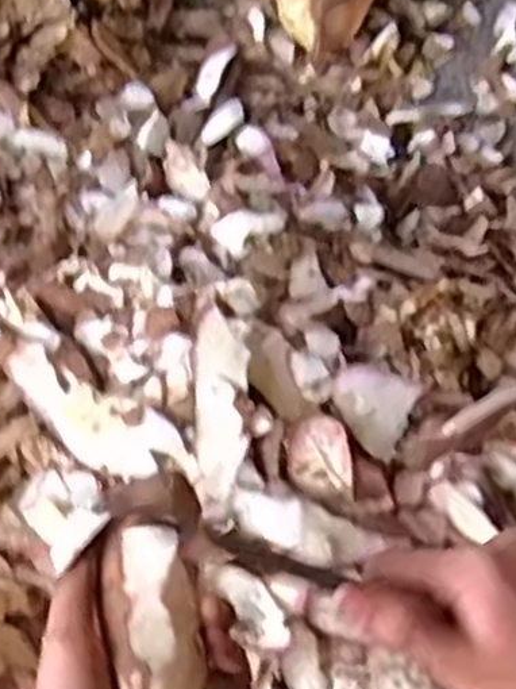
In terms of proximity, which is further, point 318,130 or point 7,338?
point 318,130

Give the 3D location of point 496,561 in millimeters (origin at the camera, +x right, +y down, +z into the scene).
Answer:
(83, 76, 374)

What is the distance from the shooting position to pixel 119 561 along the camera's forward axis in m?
0.389

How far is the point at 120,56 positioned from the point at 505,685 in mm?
520

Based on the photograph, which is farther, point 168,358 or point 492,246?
point 492,246

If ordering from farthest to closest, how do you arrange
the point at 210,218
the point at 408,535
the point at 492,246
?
the point at 492,246
the point at 210,218
the point at 408,535

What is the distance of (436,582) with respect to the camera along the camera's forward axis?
37.8 cm

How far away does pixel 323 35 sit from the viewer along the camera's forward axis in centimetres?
75.3

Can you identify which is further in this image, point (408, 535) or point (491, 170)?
point (491, 170)

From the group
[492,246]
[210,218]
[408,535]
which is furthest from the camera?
[492,246]

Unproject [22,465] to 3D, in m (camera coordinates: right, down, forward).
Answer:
(-0.131, 0.067, 0.558)

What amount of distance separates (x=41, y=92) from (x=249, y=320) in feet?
0.812

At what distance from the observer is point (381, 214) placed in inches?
27.28

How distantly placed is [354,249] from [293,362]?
118 mm

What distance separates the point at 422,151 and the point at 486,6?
5.78 inches

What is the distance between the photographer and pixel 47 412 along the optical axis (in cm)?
56.0

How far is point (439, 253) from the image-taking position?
0.695 meters

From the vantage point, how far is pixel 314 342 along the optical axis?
0.584 m

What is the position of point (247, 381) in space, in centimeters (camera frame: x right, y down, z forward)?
(-0.6, 2.0, 56.7)

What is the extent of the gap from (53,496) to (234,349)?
0.419ft

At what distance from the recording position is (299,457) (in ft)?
1.849

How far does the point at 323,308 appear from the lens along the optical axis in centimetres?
60.6
